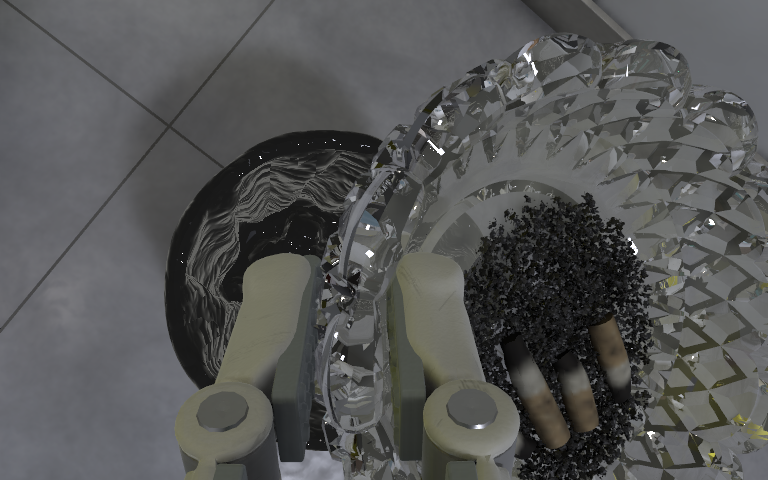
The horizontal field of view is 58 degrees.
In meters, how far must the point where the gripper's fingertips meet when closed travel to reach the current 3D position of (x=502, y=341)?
0.040

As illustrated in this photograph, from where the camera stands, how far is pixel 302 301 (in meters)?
0.113

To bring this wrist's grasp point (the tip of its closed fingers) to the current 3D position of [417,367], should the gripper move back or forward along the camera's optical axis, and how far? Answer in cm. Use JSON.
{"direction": "back", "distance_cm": 1.8}

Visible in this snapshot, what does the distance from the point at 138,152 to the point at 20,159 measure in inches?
5.09

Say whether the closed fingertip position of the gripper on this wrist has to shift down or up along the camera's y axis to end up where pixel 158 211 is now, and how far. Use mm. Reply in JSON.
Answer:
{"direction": "up", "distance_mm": 49}

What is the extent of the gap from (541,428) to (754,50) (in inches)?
30.11

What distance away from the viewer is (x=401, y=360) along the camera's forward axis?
0.334 feet

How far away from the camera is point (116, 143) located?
826 mm

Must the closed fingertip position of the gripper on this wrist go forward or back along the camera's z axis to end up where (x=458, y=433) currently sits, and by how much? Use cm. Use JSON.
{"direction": "back", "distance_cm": 3.0}

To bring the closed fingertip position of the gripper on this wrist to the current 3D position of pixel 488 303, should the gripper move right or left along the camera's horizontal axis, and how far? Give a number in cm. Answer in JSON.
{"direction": "right", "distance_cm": 2.7}

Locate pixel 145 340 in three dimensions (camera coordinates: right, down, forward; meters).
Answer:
(-0.284, 0.120, 0.830)

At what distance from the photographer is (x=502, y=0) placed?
3.093 feet

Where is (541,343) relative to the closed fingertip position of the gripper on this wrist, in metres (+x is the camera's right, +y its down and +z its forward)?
(0.039, 0.007, 0.028)

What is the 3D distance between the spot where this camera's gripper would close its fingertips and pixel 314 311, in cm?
0.9

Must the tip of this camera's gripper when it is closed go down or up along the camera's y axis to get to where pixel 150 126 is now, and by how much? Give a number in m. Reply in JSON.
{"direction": "up", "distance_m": 0.151}

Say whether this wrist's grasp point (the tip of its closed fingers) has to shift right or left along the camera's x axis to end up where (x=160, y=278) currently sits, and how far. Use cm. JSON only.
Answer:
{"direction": "left", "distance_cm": 26.3}

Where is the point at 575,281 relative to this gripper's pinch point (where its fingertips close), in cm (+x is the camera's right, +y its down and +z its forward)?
(4.6, -0.6, 3.1)

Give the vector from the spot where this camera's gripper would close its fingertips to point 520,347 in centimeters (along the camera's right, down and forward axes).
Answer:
(3.3, 0.7, 2.5)

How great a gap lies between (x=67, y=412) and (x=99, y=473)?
0.081 metres

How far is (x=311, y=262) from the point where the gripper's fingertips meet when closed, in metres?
0.014
